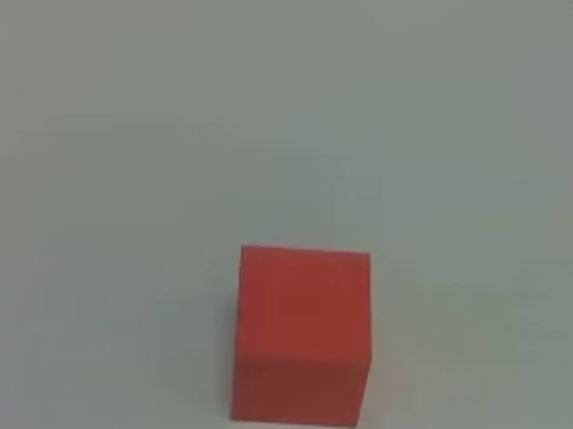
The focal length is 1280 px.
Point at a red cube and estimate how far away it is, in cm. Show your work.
Position in the image: (303, 320)
Opposite edges: (298, 424), (309, 251)
Apparent span = √((309 − 298)² + (424 − 251)²) = 173 px
Real span ≈ 5.4 cm
Distance from the camera = focal length × real span ÷ apparent span = 1280 × 5.4 ÷ 173 = 40.0 cm
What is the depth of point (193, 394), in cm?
40.4
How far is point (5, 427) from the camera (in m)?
0.388
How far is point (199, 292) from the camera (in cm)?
42.6
